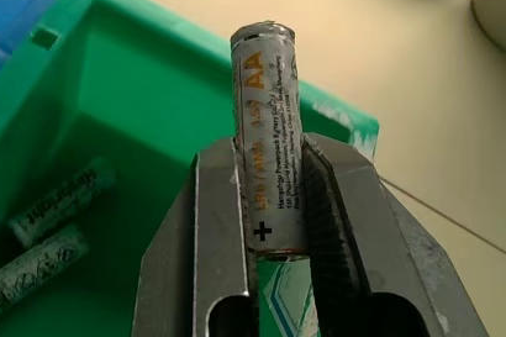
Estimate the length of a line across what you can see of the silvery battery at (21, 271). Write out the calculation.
Actual size ≈ 1.3 cm
Edges: (14, 260), (33, 290)
Size in the image = √((33 - 14)² + (290 - 260)²) = 36 px
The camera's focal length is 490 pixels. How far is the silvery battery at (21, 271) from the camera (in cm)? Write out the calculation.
Distance from the camera = focal length × actual size / size in the image = 490 × 1.3 / 36 = 17.7 cm
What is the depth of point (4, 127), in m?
0.14
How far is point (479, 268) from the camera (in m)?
0.27
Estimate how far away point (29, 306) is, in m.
0.18
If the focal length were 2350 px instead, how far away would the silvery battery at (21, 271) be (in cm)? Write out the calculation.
Distance from the camera = focal length × actual size / size in the image = 2350 × 1.3 / 36 = 84.9 cm
